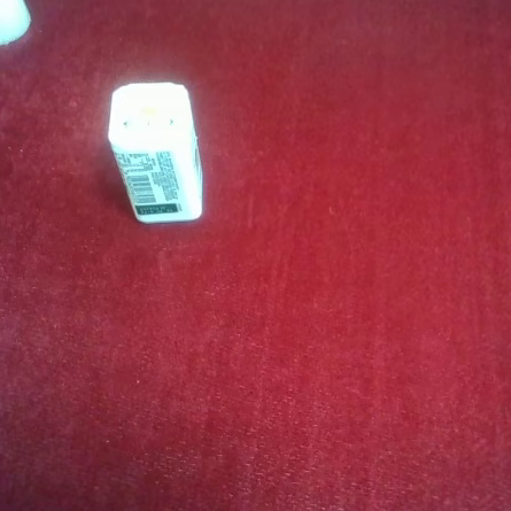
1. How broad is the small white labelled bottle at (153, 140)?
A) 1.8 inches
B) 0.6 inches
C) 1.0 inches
A)
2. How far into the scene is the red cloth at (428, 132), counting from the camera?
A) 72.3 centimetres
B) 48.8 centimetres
B)
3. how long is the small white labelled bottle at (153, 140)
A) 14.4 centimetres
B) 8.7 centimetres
B)
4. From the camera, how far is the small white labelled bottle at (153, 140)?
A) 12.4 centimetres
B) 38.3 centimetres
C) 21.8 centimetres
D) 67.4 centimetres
B)
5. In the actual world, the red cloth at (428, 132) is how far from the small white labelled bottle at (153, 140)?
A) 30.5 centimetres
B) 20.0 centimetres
B)
